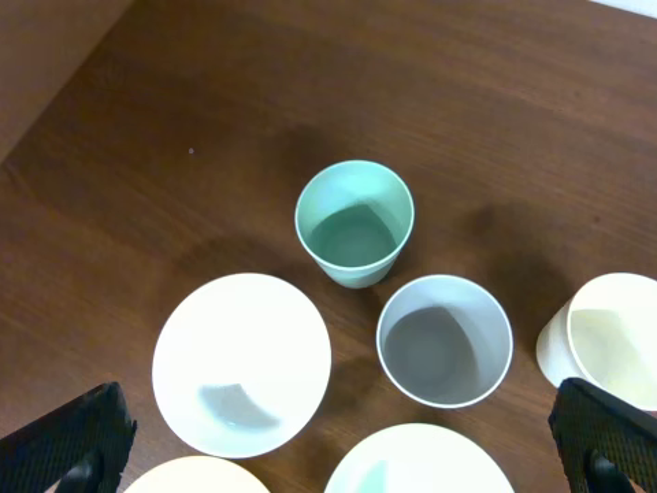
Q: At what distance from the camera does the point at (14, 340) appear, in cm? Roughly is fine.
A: 37 centimeters
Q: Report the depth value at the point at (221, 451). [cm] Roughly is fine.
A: 29 centimeters
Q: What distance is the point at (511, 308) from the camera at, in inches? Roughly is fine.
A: 13 inches
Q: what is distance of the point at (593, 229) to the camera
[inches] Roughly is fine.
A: 14 inches
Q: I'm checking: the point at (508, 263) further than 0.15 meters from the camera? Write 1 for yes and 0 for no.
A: 1
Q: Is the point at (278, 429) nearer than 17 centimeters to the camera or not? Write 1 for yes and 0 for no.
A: 0
